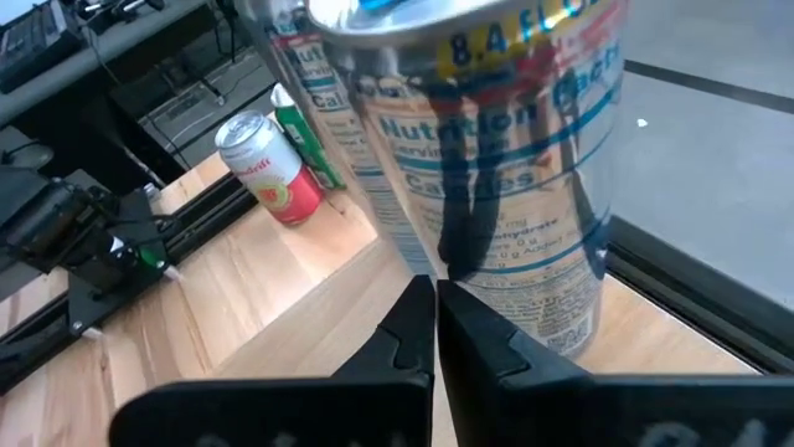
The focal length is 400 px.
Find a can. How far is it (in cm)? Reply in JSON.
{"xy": [261, 157], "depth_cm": 39.8}
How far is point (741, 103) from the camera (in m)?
1.43
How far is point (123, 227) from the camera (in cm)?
52.0
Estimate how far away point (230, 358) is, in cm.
19.8
